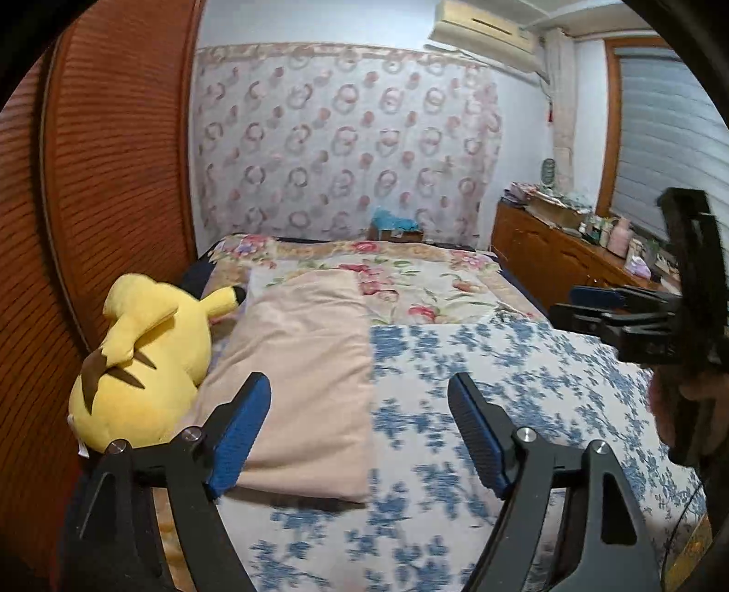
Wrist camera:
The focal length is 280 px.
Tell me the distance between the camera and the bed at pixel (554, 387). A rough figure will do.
~0.29 meters
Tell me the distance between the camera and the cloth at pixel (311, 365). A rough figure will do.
~0.27 meters
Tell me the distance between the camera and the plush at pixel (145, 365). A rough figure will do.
~0.35 meters
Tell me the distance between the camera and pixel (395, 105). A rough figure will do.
~1.64 meters
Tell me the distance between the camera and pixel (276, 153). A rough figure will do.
~1.71 meters
